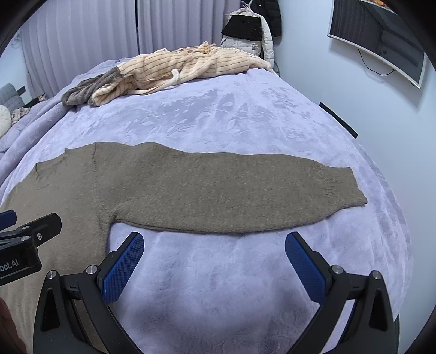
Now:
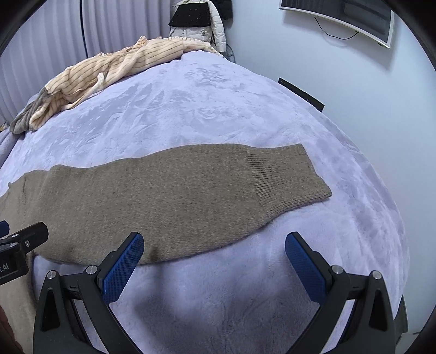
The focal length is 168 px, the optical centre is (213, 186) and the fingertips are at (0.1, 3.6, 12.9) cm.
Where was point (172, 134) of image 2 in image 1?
[267, 143]
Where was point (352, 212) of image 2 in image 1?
[377, 218]
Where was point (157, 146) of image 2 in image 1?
[255, 149]
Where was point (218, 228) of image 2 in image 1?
[309, 211]
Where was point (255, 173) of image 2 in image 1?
[325, 181]
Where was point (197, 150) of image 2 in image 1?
[291, 159]
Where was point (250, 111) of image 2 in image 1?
[317, 137]
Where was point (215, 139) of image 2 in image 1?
[297, 154]
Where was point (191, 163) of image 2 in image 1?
[288, 167]
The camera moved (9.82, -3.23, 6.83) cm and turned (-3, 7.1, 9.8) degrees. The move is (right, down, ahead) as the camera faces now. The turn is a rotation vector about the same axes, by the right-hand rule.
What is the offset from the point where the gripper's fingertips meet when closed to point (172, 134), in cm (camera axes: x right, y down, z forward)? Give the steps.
In image 1: (267, 143)
Lens distortion: too large to triangulate
Estimated depth ≈ 21.1 cm
Right of the camera ≈ -5.5 cm
Down from the camera ≈ -7.0 cm
Offset = (right, down, depth) − fingertips = (-5.5, -7.0, 21.1) − (0.1, 3.6, 12.9) = (-5.6, -10.6, 8.2) cm
Would closing now pinch that exact spot? no
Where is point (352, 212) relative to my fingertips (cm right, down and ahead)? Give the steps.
In image 1: (377, 218)
Lens distortion: too large to triangulate
Estimated depth ≈ 13.8 cm
Right of the camera ≈ 15.5 cm
Down from the camera ≈ 2.9 cm
Offset = (right, down, depth) − fingertips = (15.5, 2.9, 13.8) − (0.1, 3.6, 12.9) = (15.4, -0.7, 0.9) cm
Would closing now pinch that exact spot? no
